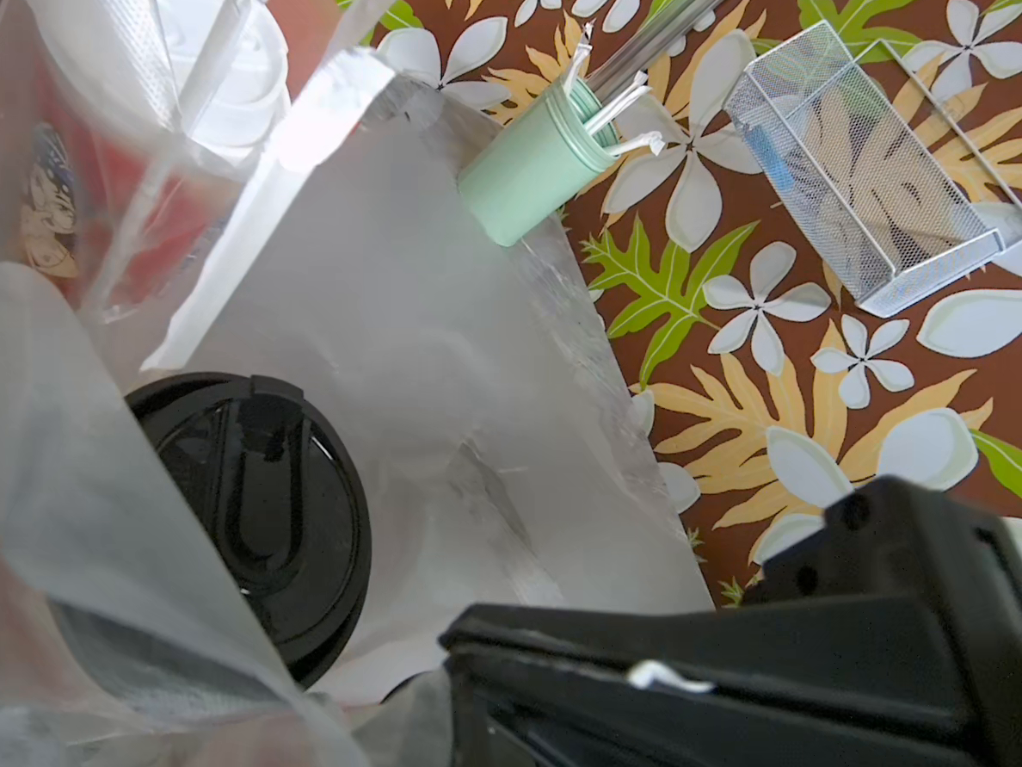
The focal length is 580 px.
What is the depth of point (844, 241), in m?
0.574
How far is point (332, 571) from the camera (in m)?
0.163
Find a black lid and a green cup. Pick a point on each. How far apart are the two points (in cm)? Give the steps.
Black lid: pixel (253, 455), depth: about 16.0 cm
Green cup: pixel (545, 157), depth: about 60.8 cm
Offset across the image: about 29.8 cm
Depth offset = 60.8 - 16.0 = 44.8 cm
Distance = sqrt(offset across the image^2 + depth offset^2) = sqrt(29.8^2 + 44.8^2) = 53.8 cm
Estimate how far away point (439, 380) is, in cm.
52.2
